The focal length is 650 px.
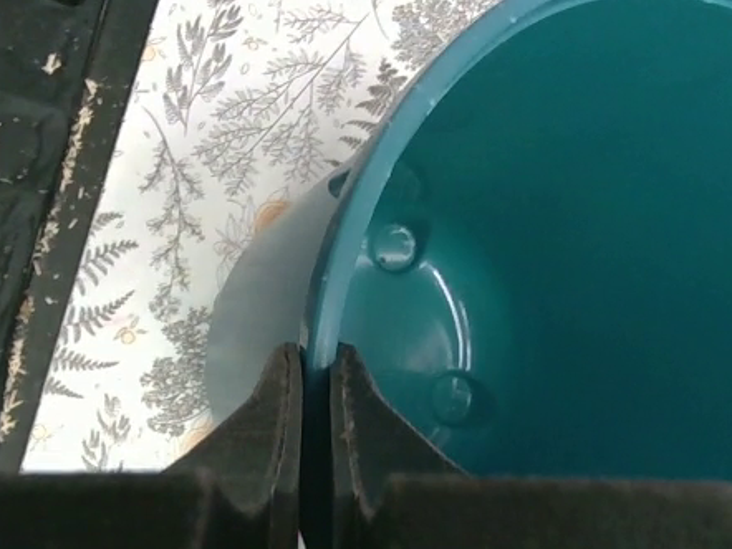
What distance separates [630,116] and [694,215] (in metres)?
0.05

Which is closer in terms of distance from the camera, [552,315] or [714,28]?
[714,28]

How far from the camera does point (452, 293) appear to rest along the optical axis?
0.29 m

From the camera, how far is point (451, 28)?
0.46 meters

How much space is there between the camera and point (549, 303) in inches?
10.75

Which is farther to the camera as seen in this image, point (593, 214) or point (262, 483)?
point (593, 214)

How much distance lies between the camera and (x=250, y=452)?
0.275 ft

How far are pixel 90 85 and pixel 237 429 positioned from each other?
1.158ft

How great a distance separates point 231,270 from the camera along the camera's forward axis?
0.40m

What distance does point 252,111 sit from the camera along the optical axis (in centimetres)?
41.2

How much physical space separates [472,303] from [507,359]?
0.03 metres

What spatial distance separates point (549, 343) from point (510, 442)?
0.146ft

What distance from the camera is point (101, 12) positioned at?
384 mm

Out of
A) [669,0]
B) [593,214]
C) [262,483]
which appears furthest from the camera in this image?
[593,214]

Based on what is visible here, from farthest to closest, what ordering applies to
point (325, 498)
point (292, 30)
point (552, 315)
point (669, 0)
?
point (292, 30)
point (552, 315)
point (669, 0)
point (325, 498)

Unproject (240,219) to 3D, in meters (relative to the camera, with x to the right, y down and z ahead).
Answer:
(-0.079, -0.035, 0.408)

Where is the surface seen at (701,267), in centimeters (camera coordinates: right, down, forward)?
(12.1, -0.3, 24.2)

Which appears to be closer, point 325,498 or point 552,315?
point 325,498

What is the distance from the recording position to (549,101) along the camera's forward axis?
0.701ft

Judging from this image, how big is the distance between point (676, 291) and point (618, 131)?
66mm

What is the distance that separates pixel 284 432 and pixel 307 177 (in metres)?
0.34

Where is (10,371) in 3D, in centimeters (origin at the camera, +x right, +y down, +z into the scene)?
(-20.7, 5.6, 36.5)

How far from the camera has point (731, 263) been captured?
23.8cm
